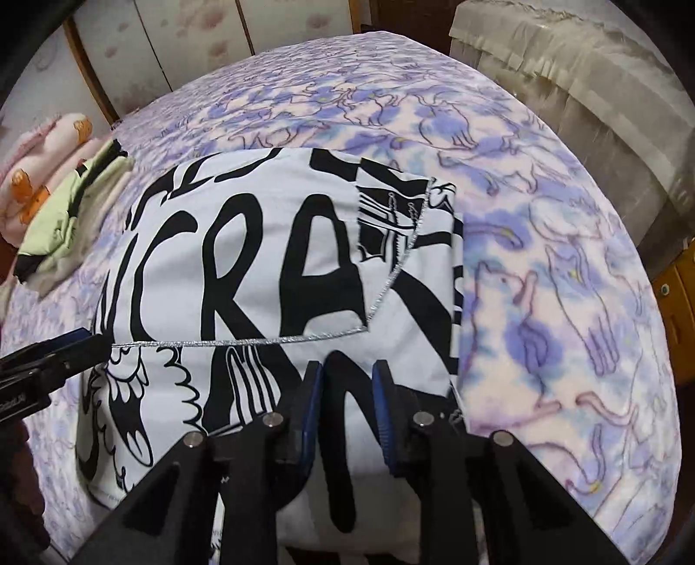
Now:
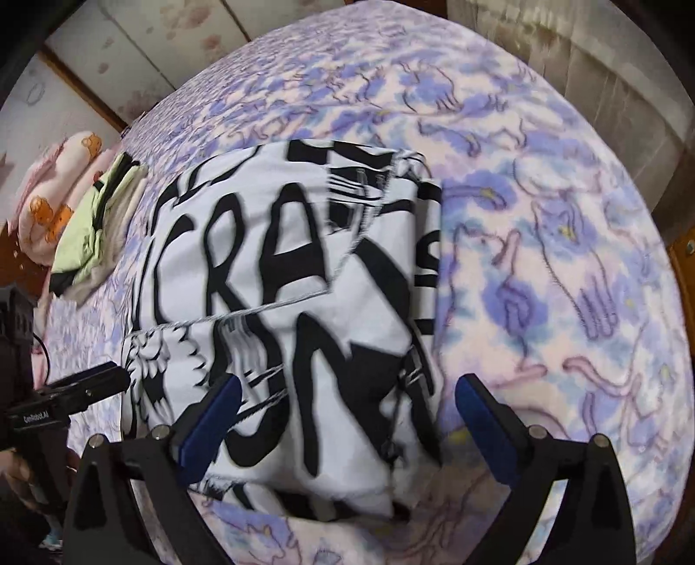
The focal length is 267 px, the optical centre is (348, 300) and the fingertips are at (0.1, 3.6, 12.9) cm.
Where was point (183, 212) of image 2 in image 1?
[179, 208]
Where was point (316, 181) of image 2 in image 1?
[345, 197]
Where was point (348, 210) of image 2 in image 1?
[382, 236]
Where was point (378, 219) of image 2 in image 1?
[414, 251]
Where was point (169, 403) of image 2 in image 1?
[145, 438]
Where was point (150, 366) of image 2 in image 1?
[121, 388]
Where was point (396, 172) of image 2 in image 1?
[430, 202]
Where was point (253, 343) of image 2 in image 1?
[266, 380]
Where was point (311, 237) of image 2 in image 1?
[339, 260]
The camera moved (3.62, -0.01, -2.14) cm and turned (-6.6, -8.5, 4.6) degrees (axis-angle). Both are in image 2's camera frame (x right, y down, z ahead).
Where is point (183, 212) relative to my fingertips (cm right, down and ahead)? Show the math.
Match in image 1: (179, 208)
Lens distortion: too large to triangulate
Depth ≈ 18.0 cm
Right of the camera ≈ -13.6 cm
Down from the camera ≈ -7.2 cm
Offset = (right, down, depth) - fingertips = (-13.6, -7.2, 18.0) - (0.1, 3.6, 12.9) = (-13.7, -10.8, 5.1) cm
Between the fingers? no
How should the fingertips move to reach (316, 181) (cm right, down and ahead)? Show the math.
Match in image 1: (345, 197)
Lens distortion: small
With the camera's turn undone = (345, 197) rotated by (6.6, 8.5, -4.6) degrees = (376, 158)
Parallax in x = 376 - 316 = 60 px
Pixels from centre = 376 - 348 = 28 px
Depth = (focal length · move right - pixels from centre · move ahead) / parallax = (267 · 3.62 - 28 · (-2.14)) / 60 = (966.54 - (-59.92)) / 60 = 1026.46 / 60 = 17.1 cm
Right of the camera ≈ -2.2 cm
Down from the camera ≈ -8.2 cm
Offset = (right, down, depth) - fingertips = (-2.2, -8.2, 17.1) - (0.1, 3.6, 12.9) = (-2.3, -11.8, 4.2) cm
Between the fingers? no
